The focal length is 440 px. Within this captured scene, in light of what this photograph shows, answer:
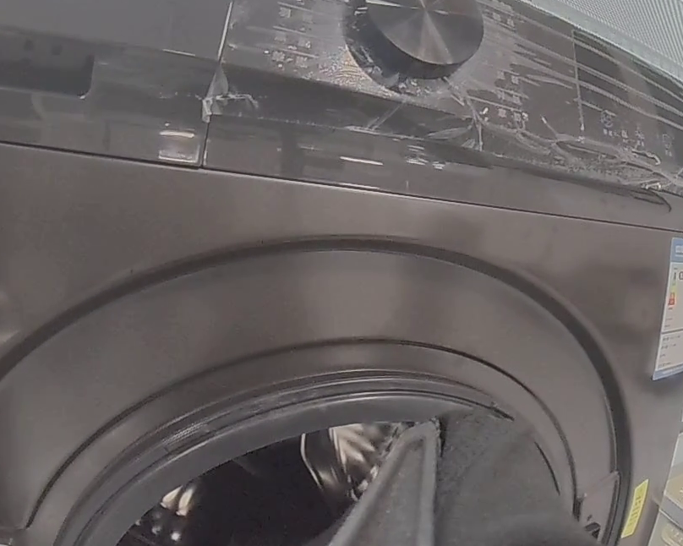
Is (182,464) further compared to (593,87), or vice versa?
(593,87)

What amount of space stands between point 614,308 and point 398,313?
14.9 cm

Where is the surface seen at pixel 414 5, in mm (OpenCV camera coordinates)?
(28, -114, 164)

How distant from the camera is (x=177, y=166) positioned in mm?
163

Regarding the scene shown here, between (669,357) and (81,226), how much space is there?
374 mm

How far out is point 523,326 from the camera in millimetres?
235

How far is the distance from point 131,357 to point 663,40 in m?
1.661

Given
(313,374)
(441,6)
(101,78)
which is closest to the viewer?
(101,78)

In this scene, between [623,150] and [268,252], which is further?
[623,150]

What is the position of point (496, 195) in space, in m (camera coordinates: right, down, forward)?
(0.076, -0.037, 0.204)

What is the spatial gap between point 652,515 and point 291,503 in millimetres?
387

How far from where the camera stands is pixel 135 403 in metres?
0.184

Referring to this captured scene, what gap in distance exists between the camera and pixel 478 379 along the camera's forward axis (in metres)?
0.233

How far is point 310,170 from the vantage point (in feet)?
0.579

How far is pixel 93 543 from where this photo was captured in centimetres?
18.1

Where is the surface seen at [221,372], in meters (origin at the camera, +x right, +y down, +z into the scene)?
(-0.052, 0.043, 0.194)

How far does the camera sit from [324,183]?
0.180 meters

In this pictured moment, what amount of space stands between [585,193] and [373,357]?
14.9cm

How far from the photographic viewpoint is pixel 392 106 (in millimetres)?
176

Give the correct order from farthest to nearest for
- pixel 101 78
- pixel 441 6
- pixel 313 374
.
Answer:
pixel 313 374 → pixel 441 6 → pixel 101 78

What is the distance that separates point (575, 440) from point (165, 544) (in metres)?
0.507

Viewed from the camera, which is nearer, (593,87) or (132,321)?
(132,321)

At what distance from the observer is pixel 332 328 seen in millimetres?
204
